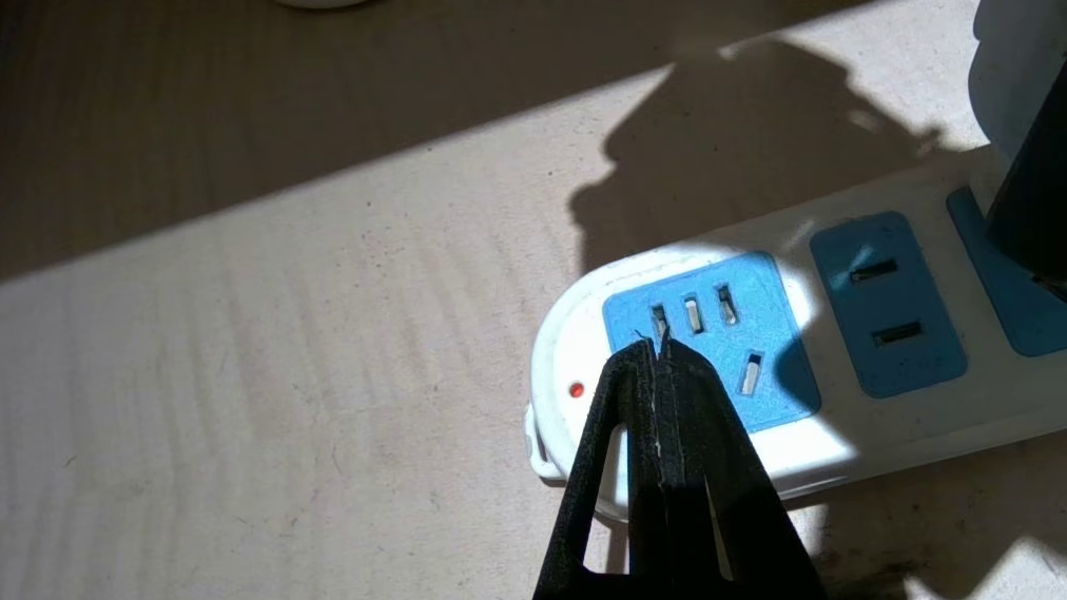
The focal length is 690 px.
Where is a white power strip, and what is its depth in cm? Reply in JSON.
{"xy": [1023, 397], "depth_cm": 11.3}
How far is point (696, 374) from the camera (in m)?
0.111
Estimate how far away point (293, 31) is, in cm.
23.1
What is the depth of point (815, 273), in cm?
12.5
